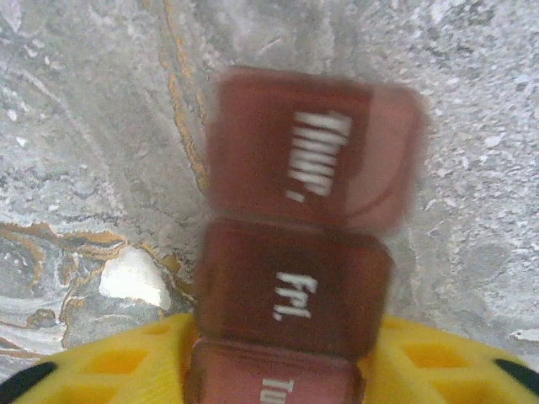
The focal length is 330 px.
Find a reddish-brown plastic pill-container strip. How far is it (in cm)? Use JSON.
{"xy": [278, 286], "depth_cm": 6.7}
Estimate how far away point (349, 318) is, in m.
0.067
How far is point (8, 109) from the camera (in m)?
0.085
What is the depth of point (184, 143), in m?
0.085
